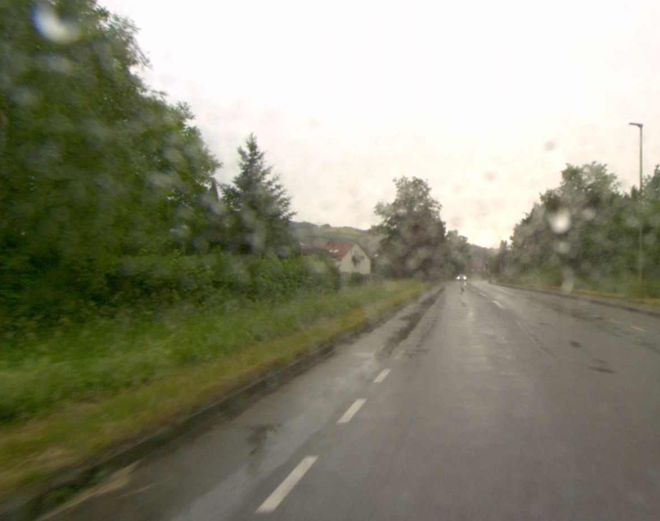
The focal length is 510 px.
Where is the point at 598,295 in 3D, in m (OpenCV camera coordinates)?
(14.20, 1.83, 24.54)

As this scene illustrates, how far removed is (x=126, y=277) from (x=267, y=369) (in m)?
6.53

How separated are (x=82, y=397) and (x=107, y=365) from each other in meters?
1.43

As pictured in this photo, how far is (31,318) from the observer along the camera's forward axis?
11091 mm

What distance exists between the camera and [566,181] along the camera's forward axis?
40.7 m

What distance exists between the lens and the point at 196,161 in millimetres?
21700

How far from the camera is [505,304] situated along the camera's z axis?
23.2 metres

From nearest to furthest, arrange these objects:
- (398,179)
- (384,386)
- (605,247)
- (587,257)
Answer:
(384,386)
(605,247)
(587,257)
(398,179)

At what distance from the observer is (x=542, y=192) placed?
52170mm

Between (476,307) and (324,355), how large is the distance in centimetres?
1358

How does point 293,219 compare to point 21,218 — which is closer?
point 21,218

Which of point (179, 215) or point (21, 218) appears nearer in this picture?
point (21, 218)

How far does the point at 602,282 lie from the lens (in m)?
28.2

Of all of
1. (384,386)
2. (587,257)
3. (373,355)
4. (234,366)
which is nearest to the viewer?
(384,386)

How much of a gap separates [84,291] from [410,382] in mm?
7569

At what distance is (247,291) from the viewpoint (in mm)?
18243

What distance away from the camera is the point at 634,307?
16.6 m

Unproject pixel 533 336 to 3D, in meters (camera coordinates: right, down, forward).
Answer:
(4.94, 1.85, 11.61)

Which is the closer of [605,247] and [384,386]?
[384,386]

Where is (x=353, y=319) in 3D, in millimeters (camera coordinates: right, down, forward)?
(837, 1742, 15424)

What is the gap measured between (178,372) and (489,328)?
875 cm

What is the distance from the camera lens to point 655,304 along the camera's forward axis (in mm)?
16837

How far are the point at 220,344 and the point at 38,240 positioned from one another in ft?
21.6
